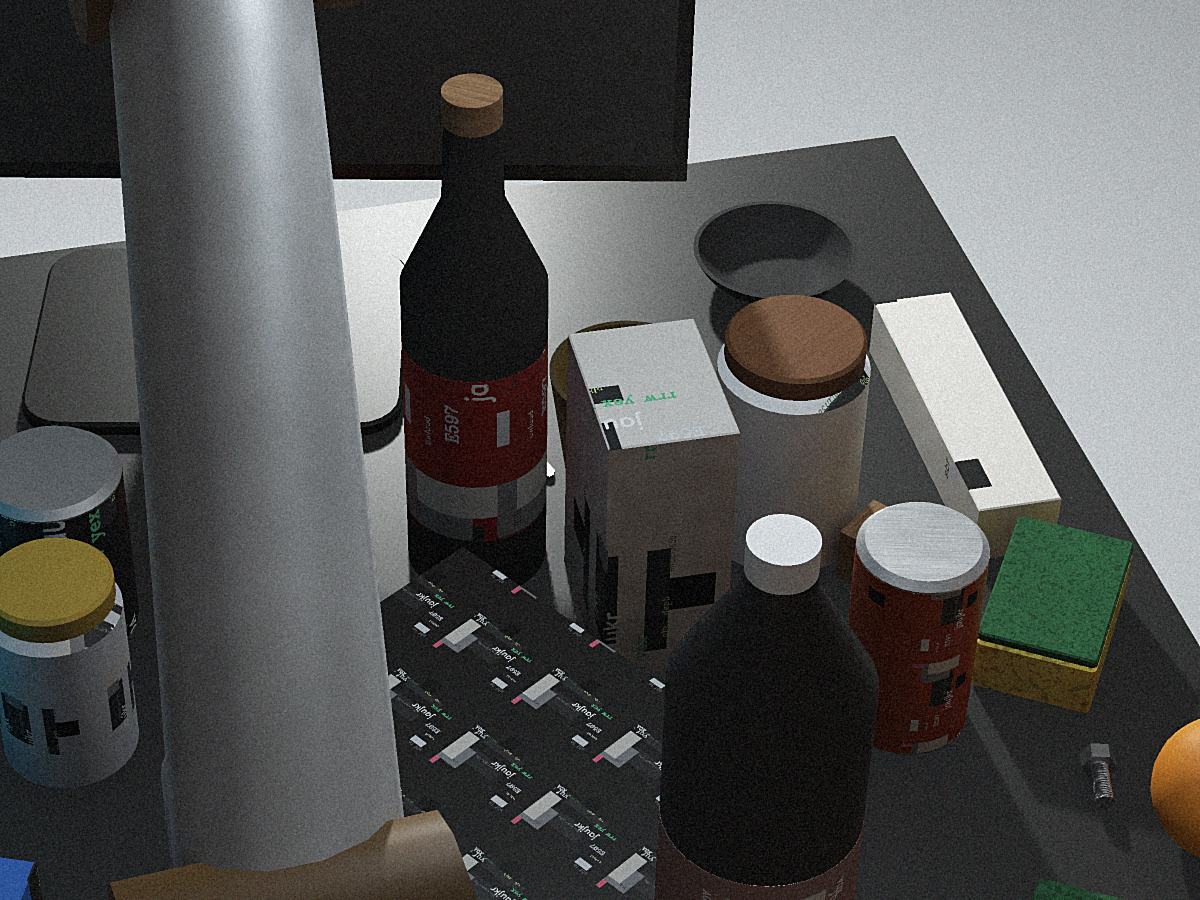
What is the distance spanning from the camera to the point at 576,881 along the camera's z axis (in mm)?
1321

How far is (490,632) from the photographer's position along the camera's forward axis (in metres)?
1.445

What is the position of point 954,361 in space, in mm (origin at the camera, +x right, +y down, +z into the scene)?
(205, -51, 1643)

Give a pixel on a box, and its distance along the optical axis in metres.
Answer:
(647, 486), 1.412 metres

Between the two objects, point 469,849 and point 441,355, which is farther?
point 441,355

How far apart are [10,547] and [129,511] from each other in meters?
0.154

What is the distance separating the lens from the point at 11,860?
134.0 cm

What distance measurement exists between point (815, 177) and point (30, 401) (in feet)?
1.745

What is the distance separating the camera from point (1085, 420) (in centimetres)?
312.3

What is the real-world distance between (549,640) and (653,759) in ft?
0.315

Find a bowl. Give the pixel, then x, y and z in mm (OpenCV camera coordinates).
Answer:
(774,251), at (109, -124, 1778)

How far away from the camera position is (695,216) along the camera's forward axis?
181.1 cm

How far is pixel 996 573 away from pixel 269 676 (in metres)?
0.882

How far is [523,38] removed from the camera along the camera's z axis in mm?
1560

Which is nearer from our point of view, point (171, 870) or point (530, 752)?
point (171, 870)

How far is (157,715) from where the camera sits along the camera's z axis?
147.0 centimetres

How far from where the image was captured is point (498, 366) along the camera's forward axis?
56.71 inches

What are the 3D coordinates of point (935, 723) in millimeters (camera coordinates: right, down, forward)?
(170, 139, 1442)

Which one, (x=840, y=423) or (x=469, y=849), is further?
(x=840, y=423)
